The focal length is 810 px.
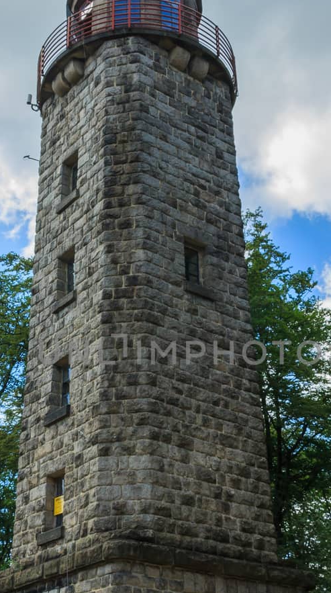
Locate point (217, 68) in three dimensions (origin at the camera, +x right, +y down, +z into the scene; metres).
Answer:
(1.08, -4.67, 16.99)

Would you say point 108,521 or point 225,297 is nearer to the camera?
point 108,521

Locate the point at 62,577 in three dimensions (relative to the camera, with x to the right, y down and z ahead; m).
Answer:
(-1.49, 4.08, 11.59)

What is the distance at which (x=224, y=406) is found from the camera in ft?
44.4

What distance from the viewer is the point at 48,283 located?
15.3m

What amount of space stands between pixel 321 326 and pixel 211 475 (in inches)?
353

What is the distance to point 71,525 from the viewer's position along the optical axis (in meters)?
12.1

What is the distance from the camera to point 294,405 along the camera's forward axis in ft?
63.1

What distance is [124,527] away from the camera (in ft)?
37.2

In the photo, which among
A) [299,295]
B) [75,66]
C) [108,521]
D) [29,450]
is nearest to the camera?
[108,521]

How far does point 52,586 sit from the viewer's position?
11750 mm

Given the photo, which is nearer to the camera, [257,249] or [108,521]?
[108,521]

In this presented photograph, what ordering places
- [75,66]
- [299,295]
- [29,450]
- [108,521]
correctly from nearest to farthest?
[108,521]
[29,450]
[75,66]
[299,295]

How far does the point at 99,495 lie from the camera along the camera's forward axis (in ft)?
38.2

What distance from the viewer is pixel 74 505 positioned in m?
12.2

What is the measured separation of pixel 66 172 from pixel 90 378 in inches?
196

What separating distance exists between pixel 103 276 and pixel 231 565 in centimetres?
502

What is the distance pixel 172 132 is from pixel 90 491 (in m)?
7.04

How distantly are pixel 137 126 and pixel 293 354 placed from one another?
284 inches

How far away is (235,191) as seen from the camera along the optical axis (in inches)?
634

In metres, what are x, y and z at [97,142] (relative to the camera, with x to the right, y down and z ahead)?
(-1.23, -2.79, 15.06)

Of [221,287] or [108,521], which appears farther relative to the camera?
[221,287]

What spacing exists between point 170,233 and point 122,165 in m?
1.48
